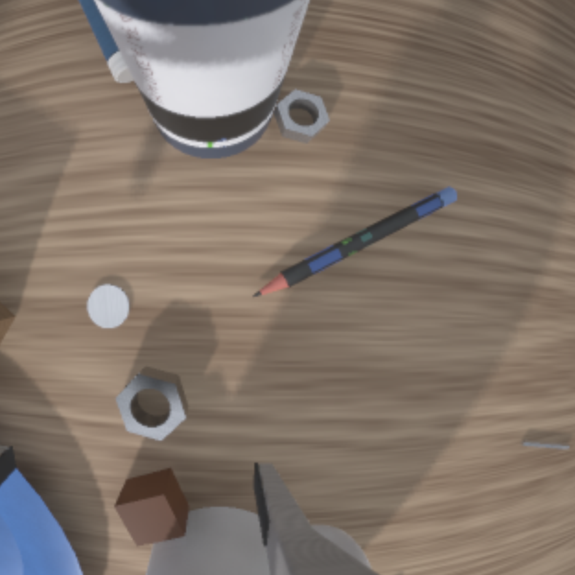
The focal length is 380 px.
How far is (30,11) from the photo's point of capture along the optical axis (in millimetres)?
132

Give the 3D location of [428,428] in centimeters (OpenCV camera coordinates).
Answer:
(7.3, 6.7, 17.4)

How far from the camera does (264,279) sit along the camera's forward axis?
6.19 inches

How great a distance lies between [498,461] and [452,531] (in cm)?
5.0

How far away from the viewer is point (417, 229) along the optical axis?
16.8 centimetres

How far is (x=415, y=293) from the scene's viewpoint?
0.554 feet

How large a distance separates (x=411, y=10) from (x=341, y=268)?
0.152 m

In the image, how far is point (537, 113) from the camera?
180mm

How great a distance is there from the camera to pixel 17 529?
13.3 cm

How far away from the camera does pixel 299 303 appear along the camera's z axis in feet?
0.525

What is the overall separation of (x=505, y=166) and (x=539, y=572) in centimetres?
30.1

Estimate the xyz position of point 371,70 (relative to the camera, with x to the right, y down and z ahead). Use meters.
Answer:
(0.043, -0.104, 0.162)

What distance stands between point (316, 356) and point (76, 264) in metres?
0.110

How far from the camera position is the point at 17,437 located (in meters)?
0.140

